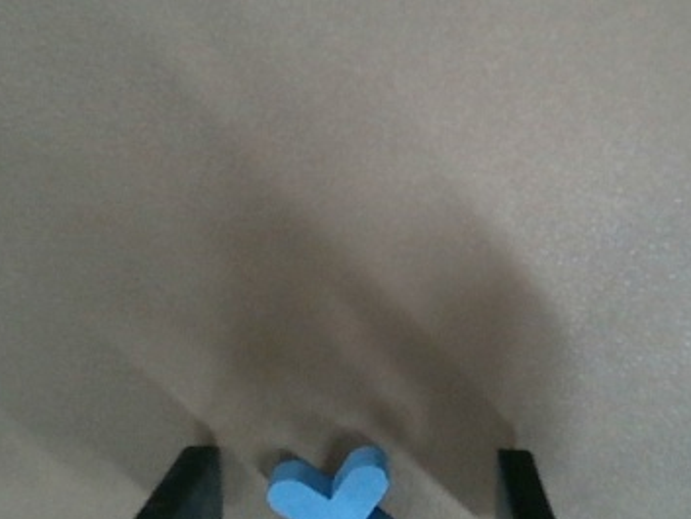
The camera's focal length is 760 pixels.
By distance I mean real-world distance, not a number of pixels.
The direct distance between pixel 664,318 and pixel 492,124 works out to 5 centimetres.
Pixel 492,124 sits 14 centimetres from the camera.
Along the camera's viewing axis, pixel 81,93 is 14 centimetres out.
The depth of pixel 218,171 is 14 centimetres.
